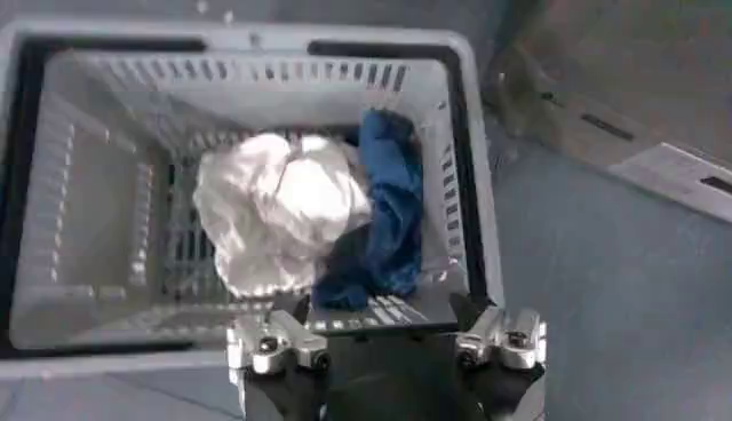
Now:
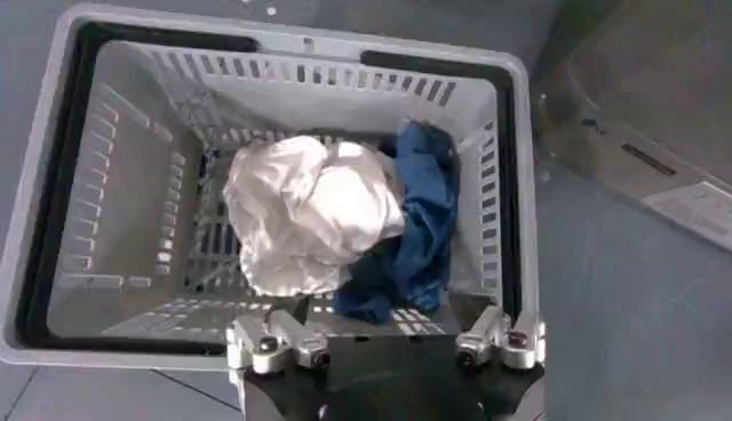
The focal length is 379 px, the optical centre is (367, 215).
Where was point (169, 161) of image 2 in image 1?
[136, 173]
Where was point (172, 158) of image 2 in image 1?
[138, 169]
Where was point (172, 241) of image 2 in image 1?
[145, 251]
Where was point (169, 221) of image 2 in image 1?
[141, 232]
